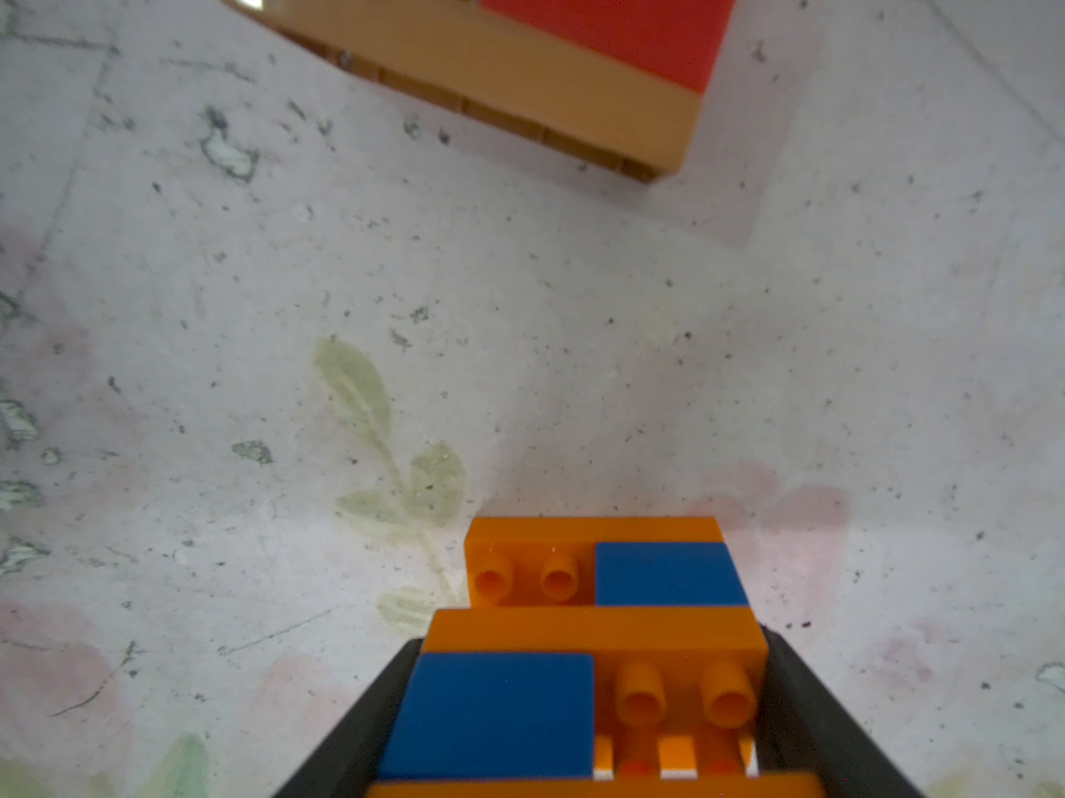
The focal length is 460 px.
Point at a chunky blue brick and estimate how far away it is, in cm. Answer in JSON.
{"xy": [494, 714], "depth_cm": 7.2}
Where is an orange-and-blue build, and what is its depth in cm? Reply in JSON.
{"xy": [581, 686], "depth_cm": 7.6}
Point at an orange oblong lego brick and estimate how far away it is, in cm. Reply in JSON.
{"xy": [781, 794], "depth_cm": 6.0}
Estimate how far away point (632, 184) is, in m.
0.09
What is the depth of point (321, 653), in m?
0.14
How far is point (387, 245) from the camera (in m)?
0.10
